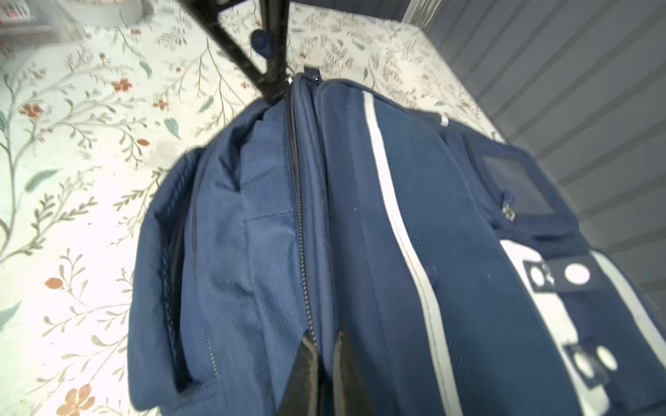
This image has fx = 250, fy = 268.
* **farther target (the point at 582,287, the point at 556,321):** point at 582,287
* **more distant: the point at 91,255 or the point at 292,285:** point at 91,255
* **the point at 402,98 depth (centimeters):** 42.7
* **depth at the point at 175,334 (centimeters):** 15.2
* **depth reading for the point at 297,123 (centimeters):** 15.3
